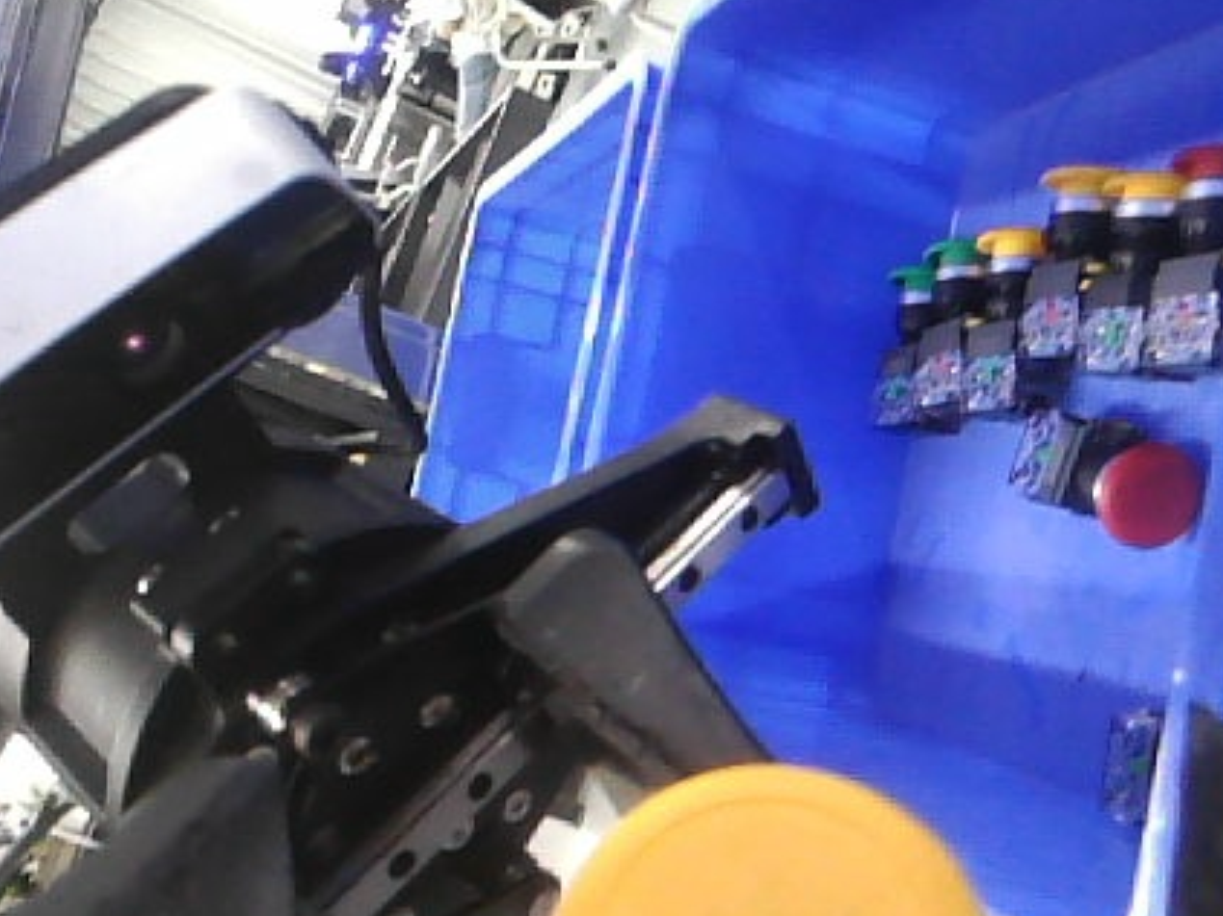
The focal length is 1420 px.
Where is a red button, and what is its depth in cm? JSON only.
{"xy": [1146, 495], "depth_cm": 49.7}
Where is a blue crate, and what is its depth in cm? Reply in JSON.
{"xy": [542, 273], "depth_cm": 105.8}
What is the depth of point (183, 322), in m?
0.181
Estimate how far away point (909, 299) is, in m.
0.661
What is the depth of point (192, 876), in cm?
9.6
